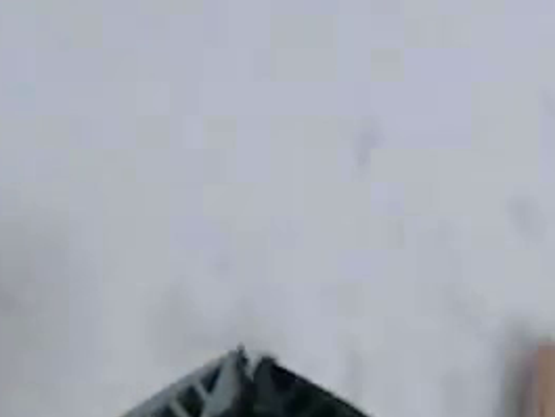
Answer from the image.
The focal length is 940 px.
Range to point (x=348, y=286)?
Roughly 17.8 cm.
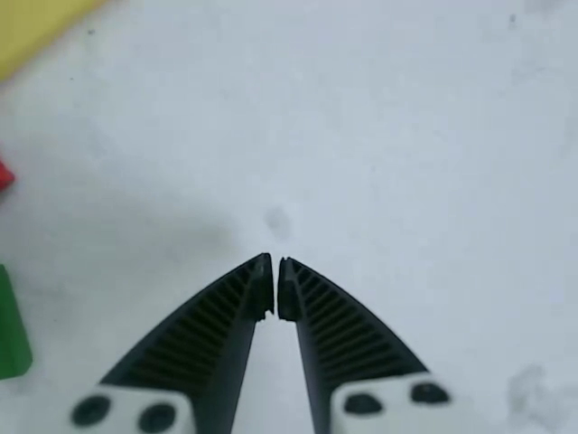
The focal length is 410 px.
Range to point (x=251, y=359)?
Roughly 15.1 cm.
